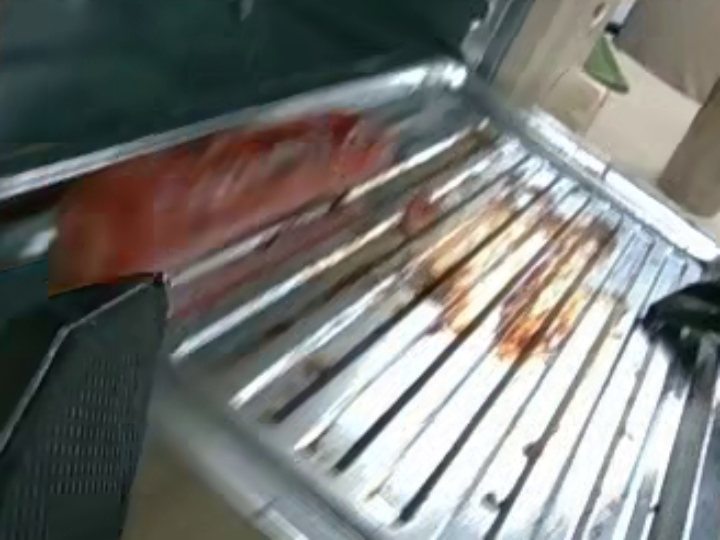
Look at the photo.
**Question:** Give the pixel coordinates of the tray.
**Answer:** 510,444

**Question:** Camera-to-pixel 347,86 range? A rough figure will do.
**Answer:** about 35 cm

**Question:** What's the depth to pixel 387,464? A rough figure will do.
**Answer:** about 21 cm

